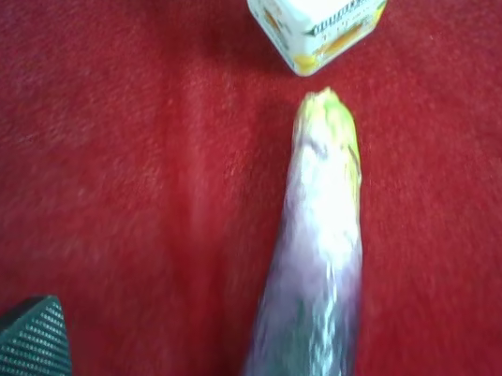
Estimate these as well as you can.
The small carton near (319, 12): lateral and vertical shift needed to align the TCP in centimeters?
0.8 to the right, 5.5 up

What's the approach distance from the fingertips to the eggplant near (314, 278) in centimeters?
7.5

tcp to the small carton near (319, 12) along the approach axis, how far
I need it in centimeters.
7.7

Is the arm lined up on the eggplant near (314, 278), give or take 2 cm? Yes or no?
No.

